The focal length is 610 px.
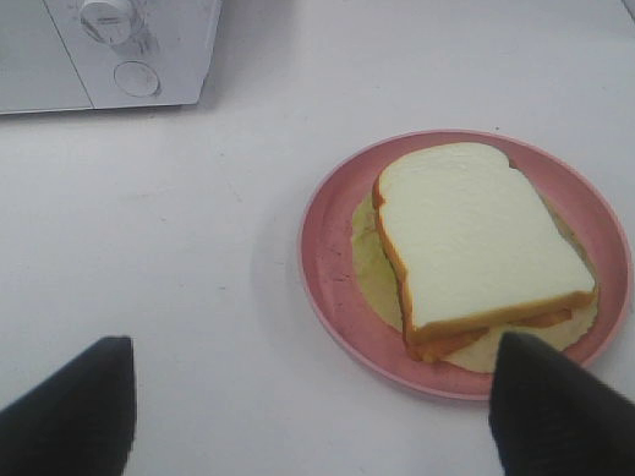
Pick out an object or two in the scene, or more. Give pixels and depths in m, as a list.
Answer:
- sandwich (479, 245): 0.371 m
- round pink plate (332, 268): 0.420 m

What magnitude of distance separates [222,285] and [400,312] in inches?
5.05

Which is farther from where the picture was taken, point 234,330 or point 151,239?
point 151,239

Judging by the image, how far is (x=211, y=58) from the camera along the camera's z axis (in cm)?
58.8

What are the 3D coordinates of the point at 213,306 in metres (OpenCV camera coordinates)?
(-0.071, 0.047, 0.417)

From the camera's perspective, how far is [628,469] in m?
0.077

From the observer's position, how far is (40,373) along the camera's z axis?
39.6cm

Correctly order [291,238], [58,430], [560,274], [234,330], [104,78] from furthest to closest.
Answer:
1. [104,78]
2. [291,238]
3. [234,330]
4. [560,274]
5. [58,430]

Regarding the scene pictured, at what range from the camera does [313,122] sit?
52.3 centimetres

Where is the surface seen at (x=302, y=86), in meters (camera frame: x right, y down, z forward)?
(-0.013, -0.139, 0.554)

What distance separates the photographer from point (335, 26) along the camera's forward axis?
1.994 feet

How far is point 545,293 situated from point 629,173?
0.585ft

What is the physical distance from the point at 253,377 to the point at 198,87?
0.851 ft

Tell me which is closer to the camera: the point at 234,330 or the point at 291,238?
the point at 234,330

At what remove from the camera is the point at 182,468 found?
0.354 m

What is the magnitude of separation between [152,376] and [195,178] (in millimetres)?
170

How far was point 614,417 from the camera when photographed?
0.087m

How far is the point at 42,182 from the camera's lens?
0.502m
